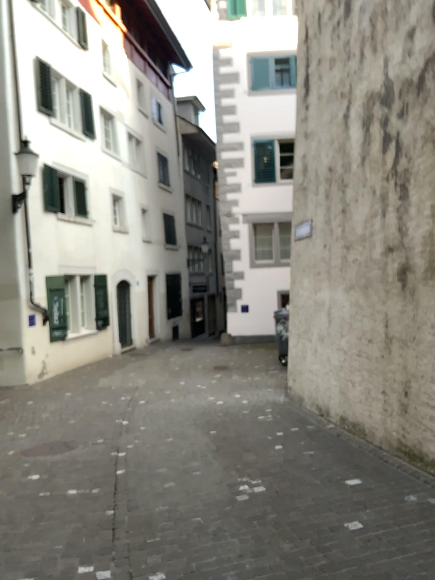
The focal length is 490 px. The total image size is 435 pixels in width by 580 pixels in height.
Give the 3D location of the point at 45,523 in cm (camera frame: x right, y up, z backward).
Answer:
(-125, -175, -358)

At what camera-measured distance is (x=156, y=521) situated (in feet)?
11.5

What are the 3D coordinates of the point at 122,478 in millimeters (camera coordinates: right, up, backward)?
(-880, -1816, -4582)

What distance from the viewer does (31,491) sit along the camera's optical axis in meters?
4.34

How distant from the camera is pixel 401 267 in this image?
4.38 metres

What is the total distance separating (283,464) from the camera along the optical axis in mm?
4500

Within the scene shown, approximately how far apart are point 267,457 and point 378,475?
1.10m

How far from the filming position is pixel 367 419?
4.86m

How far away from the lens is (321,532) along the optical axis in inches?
122

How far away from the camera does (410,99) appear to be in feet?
13.8

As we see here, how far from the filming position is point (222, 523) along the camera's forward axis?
336 cm

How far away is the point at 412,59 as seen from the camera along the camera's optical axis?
4168 mm

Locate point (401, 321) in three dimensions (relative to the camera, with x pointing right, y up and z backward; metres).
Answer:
(1.65, -0.34, -4.38)

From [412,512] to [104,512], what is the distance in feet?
7.34

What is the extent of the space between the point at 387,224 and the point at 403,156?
61 centimetres
